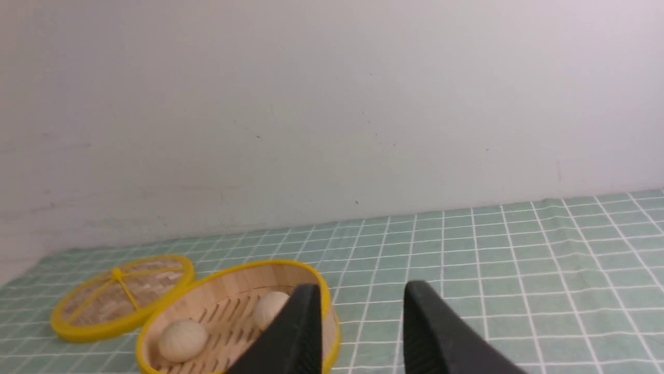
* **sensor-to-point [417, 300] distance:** 0.10 metres
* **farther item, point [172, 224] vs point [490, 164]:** point [172, 224]
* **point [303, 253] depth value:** 0.81 metres
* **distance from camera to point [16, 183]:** 1.04 metres
